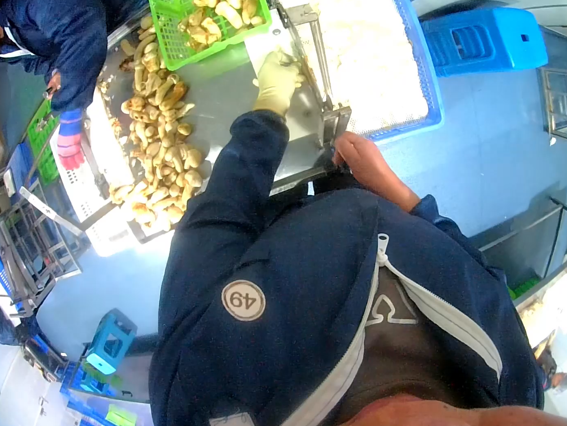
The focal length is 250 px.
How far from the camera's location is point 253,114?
0.369 meters

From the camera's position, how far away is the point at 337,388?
0.370ft

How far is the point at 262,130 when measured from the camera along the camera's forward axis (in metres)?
0.359

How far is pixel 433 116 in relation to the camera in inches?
26.71

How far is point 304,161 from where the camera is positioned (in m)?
0.563

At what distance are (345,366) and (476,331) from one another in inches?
3.43

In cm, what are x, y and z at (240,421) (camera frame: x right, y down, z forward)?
(-3.0, 12.1, 10.8)

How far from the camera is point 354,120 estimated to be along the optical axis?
27.92 inches

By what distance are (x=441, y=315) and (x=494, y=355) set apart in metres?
0.055

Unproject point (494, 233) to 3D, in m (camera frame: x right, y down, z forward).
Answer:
(1.562, 0.133, 1.377)

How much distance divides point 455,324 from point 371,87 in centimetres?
74.0

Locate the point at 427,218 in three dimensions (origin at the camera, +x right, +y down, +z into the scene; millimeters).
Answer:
(210, 6, 324)

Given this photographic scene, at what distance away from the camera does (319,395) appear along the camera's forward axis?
0.362 feet

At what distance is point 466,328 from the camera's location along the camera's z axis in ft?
0.360

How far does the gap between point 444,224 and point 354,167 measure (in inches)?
6.75

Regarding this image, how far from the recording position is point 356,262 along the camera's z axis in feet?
0.623
